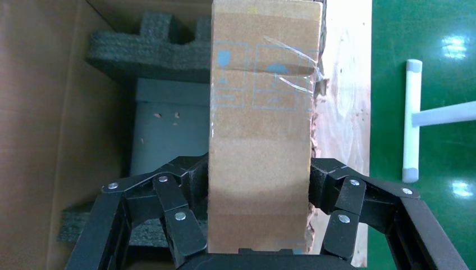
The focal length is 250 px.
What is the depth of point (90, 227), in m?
0.081
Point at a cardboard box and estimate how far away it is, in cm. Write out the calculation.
Pixel: (266, 30)
Endpoints: (210, 125), (309, 127)
Apparent size = √((309 − 210)² + (127 − 125)²) = 99 px
Real size ≈ 4.9 cm
Depth = focal length × real size ÷ apparent size = 250 × 4.9 ÷ 99 = 12.4 cm
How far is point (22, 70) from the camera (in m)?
0.255
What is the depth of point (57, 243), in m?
0.325
